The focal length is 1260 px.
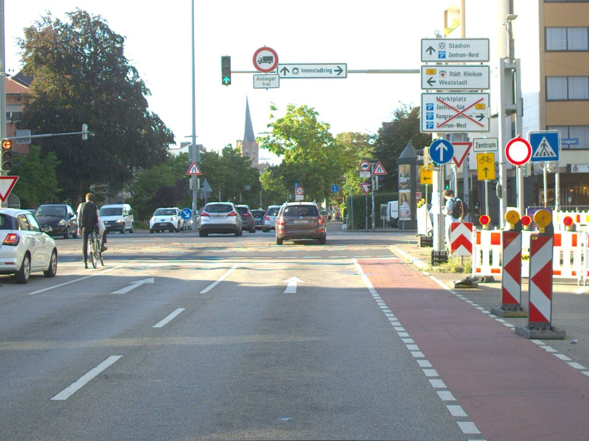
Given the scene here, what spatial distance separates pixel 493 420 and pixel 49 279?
18366 millimetres

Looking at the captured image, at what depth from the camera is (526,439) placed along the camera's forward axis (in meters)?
8.33

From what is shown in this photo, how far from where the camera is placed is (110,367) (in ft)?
39.1

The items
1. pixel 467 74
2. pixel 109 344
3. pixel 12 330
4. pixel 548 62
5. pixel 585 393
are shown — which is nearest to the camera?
pixel 585 393

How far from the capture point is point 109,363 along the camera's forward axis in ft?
40.5

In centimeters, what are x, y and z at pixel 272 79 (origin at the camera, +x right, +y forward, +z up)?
(-61, 3522, 391)

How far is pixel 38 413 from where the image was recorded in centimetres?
930

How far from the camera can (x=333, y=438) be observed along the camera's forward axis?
840 centimetres

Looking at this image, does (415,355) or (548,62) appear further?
(548,62)

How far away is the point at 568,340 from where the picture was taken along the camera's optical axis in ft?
47.5

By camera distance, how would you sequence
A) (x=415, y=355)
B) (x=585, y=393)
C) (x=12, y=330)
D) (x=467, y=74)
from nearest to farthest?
(x=585, y=393), (x=415, y=355), (x=12, y=330), (x=467, y=74)

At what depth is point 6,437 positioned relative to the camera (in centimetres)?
839

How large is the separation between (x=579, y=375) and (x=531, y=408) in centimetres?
211

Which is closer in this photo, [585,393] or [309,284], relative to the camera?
[585,393]

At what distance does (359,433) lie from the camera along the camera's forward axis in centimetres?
864

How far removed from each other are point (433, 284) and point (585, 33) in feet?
165

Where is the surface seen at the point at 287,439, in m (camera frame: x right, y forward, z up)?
(-0.05, 8.35, -1.44)

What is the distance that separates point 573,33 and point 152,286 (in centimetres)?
5263

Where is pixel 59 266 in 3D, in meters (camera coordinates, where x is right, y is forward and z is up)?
(-4.97, 26.71, -0.97)

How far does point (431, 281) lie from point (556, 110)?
4809 cm

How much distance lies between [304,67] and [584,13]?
40766mm

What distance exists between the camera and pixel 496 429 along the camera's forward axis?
8.71 m

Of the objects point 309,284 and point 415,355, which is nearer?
point 415,355
